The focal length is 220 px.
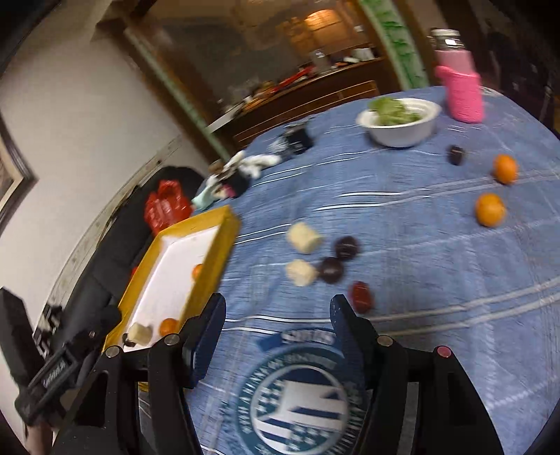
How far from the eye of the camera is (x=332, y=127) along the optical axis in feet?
1.486

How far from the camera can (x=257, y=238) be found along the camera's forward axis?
1.060ft

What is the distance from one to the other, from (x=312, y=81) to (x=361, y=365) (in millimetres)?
1233

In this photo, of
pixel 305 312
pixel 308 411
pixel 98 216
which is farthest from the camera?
pixel 98 216

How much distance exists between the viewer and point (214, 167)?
16.70 inches

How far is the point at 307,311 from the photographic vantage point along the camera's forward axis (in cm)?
20.0

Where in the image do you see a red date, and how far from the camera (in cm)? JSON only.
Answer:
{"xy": [361, 296], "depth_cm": 16.6}

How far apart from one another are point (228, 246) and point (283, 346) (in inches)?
7.53

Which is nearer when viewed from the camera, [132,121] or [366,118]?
[366,118]

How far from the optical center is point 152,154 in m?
1.420

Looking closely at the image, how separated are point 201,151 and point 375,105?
5.191 ft

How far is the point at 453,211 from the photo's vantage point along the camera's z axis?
0.564ft

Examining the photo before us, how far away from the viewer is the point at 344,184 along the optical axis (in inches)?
11.65

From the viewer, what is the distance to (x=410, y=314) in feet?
0.470

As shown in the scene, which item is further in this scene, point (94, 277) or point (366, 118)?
point (94, 277)

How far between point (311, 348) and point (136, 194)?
4.885 ft

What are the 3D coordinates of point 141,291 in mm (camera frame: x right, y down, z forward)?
(-289, 105, 386)

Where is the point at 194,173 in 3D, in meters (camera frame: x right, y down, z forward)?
(-0.621, -0.517, 1.477)
